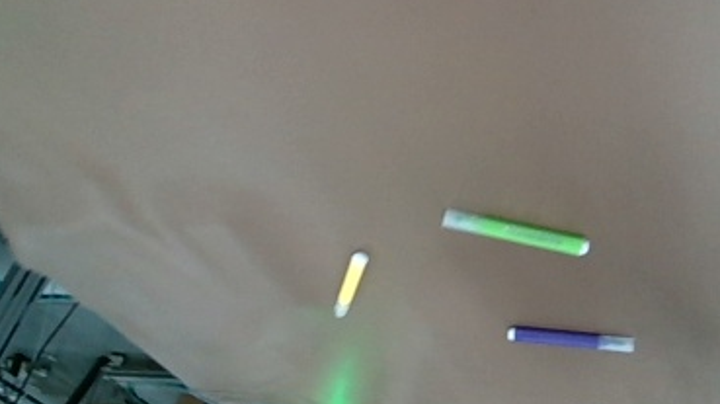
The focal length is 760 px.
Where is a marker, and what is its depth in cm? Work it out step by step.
Pixel: (459, 221)
Opposite edges: (444, 217), (587, 247)
Apparent size = √((587 - 444)² + (247 - 217)²) = 146 px
Actual size ≈ 13.2 cm
Distance = focal length · actual size / apparent size = 760 · 13.2 / 146 = 68.7 cm
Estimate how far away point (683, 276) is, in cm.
69.3
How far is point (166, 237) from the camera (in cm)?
84.8
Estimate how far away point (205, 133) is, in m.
0.680
